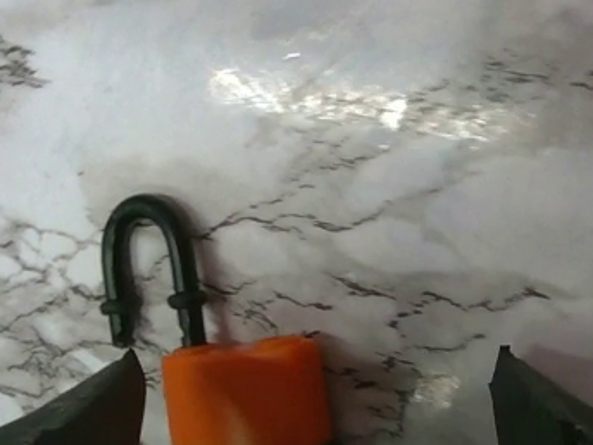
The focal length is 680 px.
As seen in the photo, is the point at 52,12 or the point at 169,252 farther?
the point at 52,12

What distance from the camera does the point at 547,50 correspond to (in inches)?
5.50

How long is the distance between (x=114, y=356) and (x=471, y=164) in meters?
0.118

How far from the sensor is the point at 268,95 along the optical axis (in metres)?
0.170

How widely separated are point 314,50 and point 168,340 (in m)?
0.088

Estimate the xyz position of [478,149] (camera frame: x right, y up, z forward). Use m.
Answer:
(0.040, 0.016, 0.148)

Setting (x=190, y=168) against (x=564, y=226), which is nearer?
(x=564, y=226)

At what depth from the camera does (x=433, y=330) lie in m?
0.155

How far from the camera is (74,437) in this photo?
0.362 feet

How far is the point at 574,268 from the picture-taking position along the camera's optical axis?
14.0 centimetres

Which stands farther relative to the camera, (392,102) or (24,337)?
(24,337)

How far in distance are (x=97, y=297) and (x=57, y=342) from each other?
0.075 feet

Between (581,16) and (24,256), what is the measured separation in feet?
0.554

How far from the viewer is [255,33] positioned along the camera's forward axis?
0.560ft

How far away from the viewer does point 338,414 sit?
0.168 metres

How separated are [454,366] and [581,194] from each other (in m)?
0.048

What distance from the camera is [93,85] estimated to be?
195mm

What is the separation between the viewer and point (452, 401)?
0.154 m

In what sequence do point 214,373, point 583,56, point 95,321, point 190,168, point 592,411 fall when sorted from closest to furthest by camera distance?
1. point 592,411
2. point 583,56
3. point 214,373
4. point 190,168
5. point 95,321

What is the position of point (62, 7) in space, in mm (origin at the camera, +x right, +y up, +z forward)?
(-64, 59, 198)

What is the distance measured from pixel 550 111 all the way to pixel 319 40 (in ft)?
0.184

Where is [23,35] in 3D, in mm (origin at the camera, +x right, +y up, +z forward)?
(-78, 53, 206)

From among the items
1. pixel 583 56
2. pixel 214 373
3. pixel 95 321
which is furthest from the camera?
pixel 95 321
